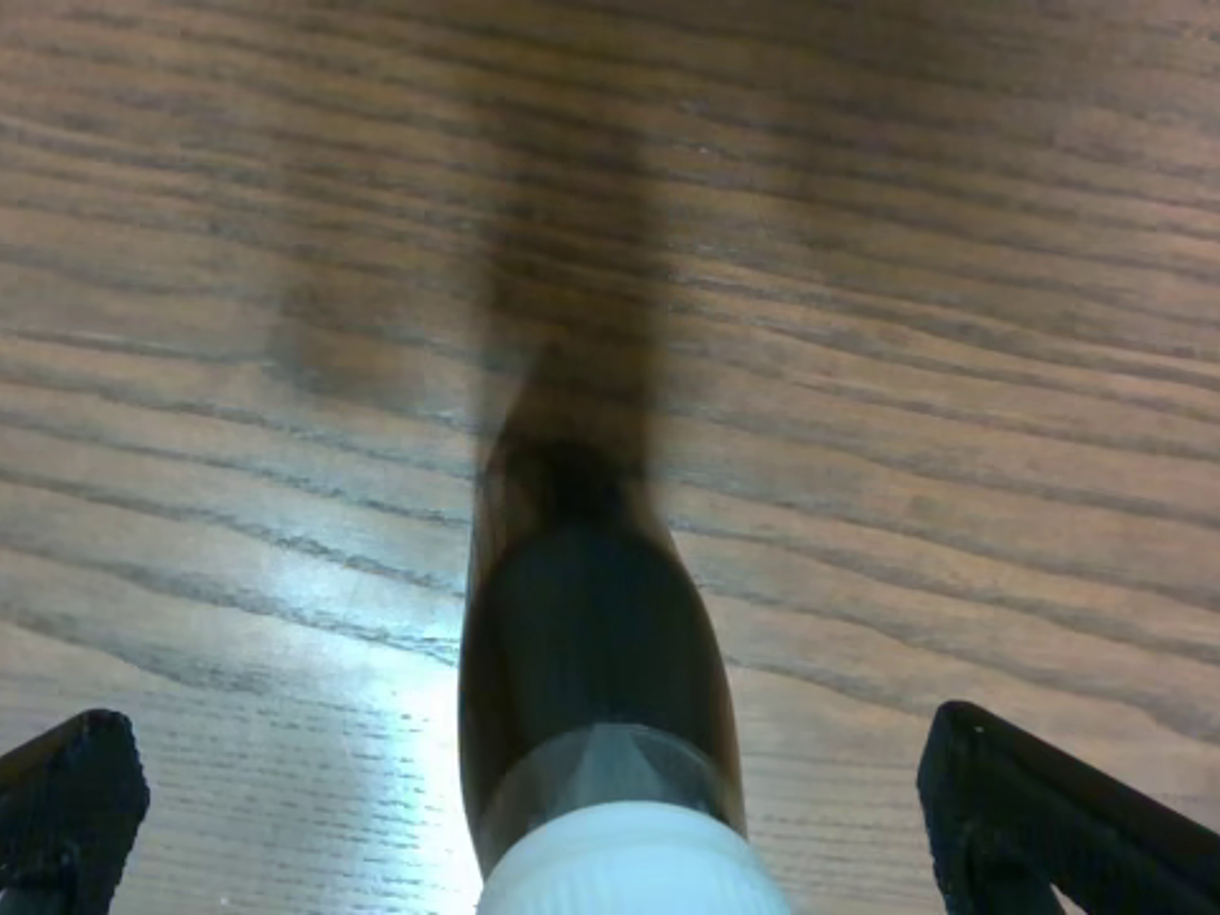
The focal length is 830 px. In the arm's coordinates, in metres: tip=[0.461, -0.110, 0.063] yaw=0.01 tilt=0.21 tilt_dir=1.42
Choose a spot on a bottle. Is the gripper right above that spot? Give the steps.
Bottle: pixel (598, 733)
Spot straight below the gripper: (503, 750)
Gap right in the picture ~ 0.010 m
Gap up in the picture ~ 0.009 m
Picture right, in the arm's axes = (cos(yaw), sin(yaw)) = (cos(0.01), sin(0.01)) = (1.000, 0.010)
Picture up, in the arm's axes = (-sin(yaw), cos(yaw)) = (-0.010, 1.000)
Move = gap right * picture right + gap up * picture up = 0.010 * (1.000, 0.010) + 0.009 * (-0.010, 1.000) = (0.010, 0.009) m
New position = tip + move = (0.461, -0.110) + (0.010, 0.009) = (0.471, -0.101) m
Distance to move = sqrt(0.010**2 + 0.009**2) = 0.013 m
Lined up (within 0.02 m)? 0.013 < 0.02, so yes
